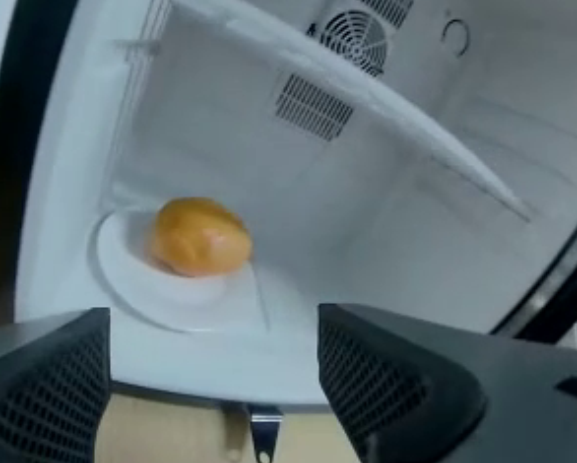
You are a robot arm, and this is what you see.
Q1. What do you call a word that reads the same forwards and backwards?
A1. A palindrome

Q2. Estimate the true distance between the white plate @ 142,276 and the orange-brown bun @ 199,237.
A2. 5.8 cm.

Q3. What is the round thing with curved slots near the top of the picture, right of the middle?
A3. It looks like a round fan vent on the back wall of the fridge.

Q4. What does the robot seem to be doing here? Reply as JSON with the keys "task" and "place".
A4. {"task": "putting food into or taking it out of a fridge", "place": "inside an open fridge"}

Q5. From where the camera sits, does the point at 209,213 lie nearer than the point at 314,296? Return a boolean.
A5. True

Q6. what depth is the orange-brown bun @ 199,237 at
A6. 23.4 cm.

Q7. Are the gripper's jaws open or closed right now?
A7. The gripper is open, with a wide gap between its two jaws.

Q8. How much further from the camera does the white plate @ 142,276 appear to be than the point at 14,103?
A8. 16.8 cm.

